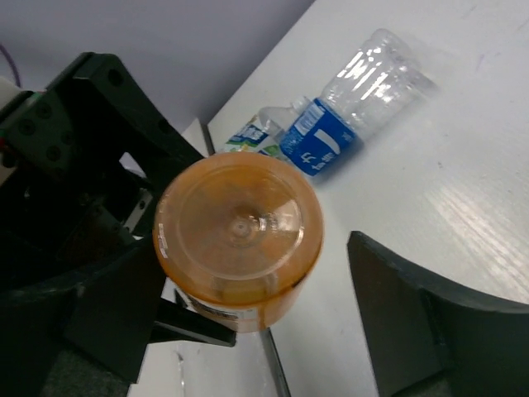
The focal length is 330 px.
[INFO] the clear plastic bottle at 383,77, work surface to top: 6.1cm
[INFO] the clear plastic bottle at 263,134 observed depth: 41.0cm
